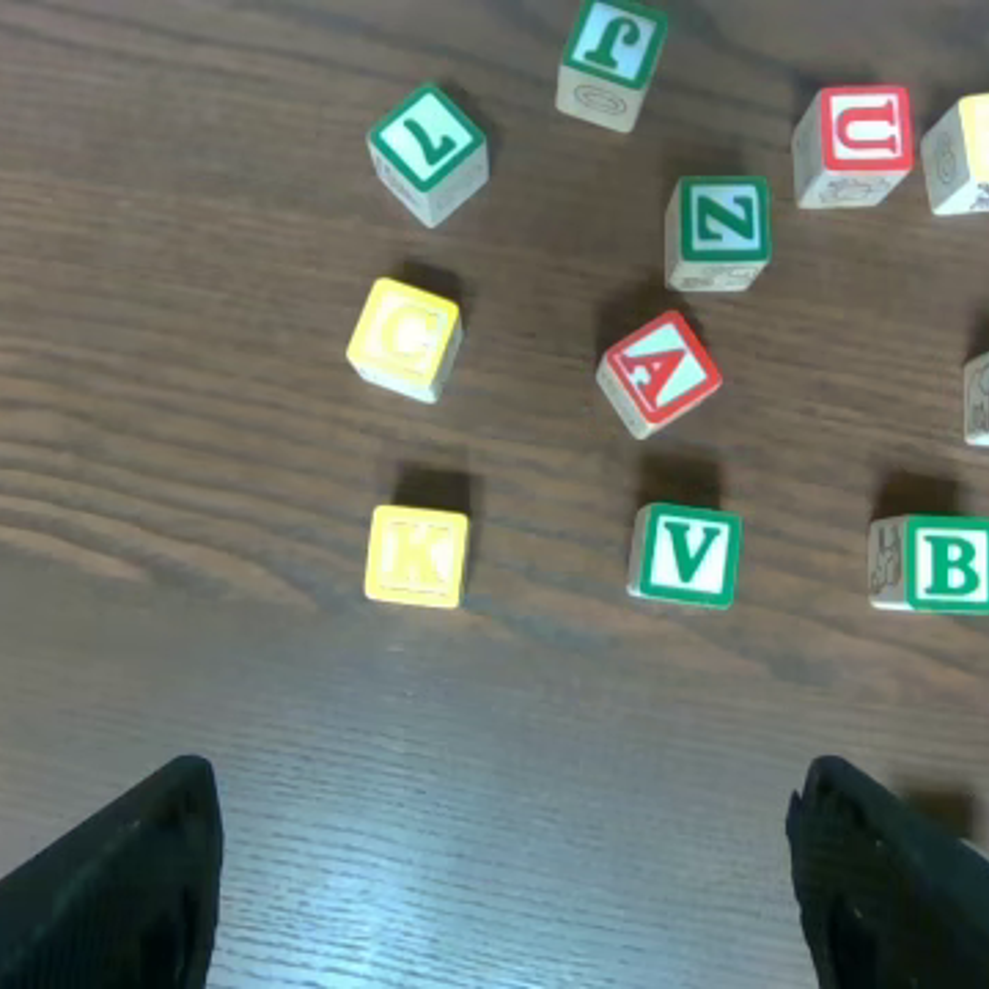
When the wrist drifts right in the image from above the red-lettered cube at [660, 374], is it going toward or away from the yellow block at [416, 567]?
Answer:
Away from.
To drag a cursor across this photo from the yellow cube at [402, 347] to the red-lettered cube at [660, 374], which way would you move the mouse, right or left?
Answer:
Right.
